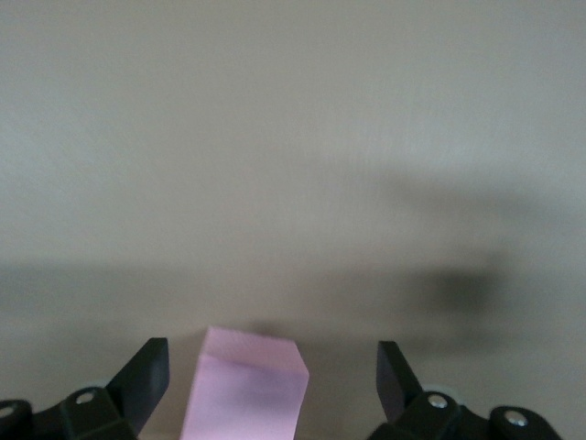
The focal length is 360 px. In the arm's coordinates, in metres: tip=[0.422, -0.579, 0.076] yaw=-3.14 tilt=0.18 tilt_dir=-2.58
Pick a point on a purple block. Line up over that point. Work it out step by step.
Purple block: pixel (251, 379)
Going straight down, the gripper lands at: (262, 313)
Offset right in the picture: about -0.010 m
Offset up in the picture: about -0.022 m
Picture right, in the arm's axes = (cos(yaw), sin(yaw)) = (cos(-3.14), sin(-3.14)) = (-1.000, -0.002)
Picture up, in the arm's axes = (-sin(yaw), cos(yaw)) = (0.002, -1.000)
Move = offset right * picture right + offset up * picture up = -0.010 * (-1.000, -0.002) + (-0.022) * (0.002, -1.000) = (0.010, 0.022) m
Target = tip + move = (0.422, -0.579) + (0.010, 0.022) = (0.432, -0.557) m
Distance to move = sqrt(0.010^2 + 0.022^2) = 0.024 m
Lined up to begin with (within 0.02 m)? 0.024 >= 0.02, so no
